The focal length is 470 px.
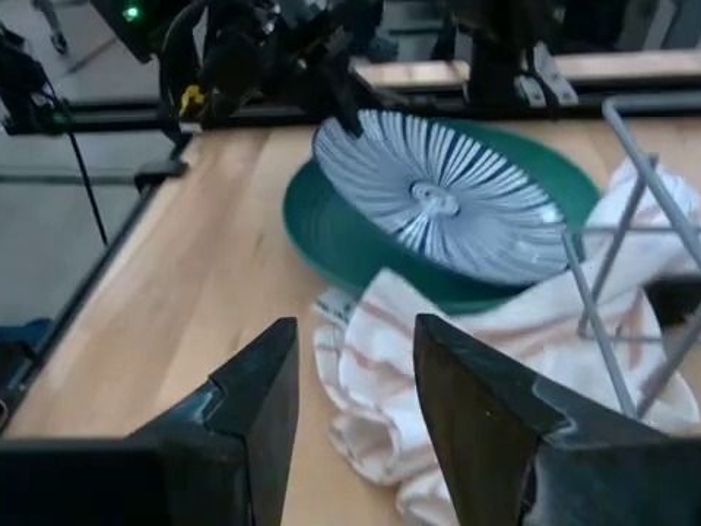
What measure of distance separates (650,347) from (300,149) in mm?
389

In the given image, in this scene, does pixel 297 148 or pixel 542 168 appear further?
pixel 297 148

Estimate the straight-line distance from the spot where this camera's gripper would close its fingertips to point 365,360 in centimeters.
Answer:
16.8

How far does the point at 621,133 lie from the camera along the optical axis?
0.711 feet

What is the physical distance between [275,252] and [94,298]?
15.6 cm

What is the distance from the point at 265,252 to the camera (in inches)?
16.13

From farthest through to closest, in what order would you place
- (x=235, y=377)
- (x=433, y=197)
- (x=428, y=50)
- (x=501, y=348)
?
(x=428, y=50)
(x=433, y=197)
(x=501, y=348)
(x=235, y=377)

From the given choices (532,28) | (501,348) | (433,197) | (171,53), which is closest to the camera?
(501,348)

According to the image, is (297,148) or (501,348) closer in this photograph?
(501,348)

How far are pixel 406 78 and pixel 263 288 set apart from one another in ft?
1.417

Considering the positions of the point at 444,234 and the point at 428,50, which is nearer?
the point at 444,234

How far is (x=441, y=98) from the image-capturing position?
58.4 cm

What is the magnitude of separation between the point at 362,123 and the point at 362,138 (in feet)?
0.054

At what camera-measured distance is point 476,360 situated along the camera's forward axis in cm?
8.1

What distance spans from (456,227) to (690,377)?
0.170 metres

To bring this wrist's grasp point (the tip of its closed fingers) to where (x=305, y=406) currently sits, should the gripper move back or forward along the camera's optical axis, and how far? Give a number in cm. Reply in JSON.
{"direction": "forward", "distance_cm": 18.6}

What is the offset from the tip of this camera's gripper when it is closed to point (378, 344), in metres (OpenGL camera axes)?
(0.015, -0.028, -0.167)

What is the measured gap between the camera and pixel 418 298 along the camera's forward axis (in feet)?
0.941

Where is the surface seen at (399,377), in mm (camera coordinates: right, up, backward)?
(27, -64, -269)

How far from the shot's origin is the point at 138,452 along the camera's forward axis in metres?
0.033

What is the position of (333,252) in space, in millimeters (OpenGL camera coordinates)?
(-14, 9, -369)

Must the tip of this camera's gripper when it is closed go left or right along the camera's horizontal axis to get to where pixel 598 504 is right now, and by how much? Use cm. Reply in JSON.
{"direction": "right", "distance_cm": 2.4}

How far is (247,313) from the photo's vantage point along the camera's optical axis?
35.7cm

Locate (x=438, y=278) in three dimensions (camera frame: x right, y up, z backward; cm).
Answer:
(5.8, -1.0, -32.1)

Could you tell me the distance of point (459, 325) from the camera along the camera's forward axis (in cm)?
28.6

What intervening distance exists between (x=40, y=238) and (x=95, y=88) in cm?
139.8

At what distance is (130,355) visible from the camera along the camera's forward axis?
33.0cm
